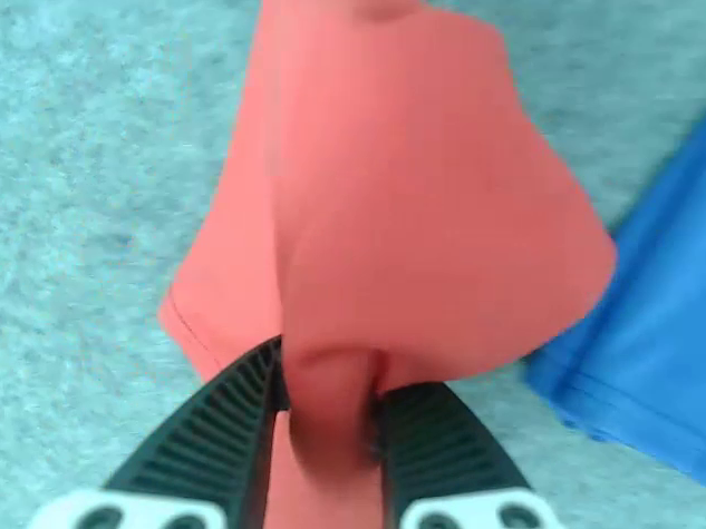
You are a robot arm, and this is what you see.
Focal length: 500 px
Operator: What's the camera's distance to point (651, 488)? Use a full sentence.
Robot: The estimated depth of point (651, 488) from the camera is 252 mm.
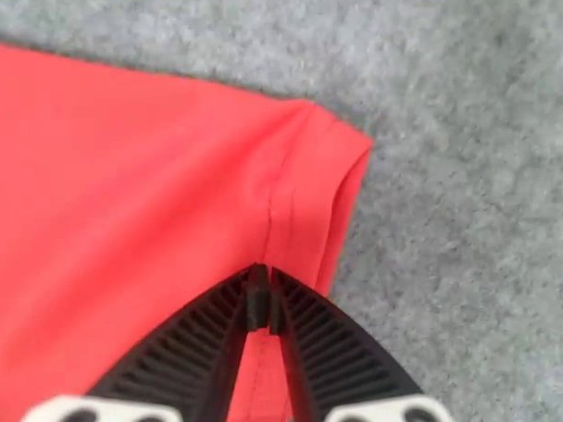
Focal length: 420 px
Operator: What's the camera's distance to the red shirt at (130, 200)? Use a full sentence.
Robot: The estimated depth of the red shirt at (130, 200) from the camera is 120 mm.
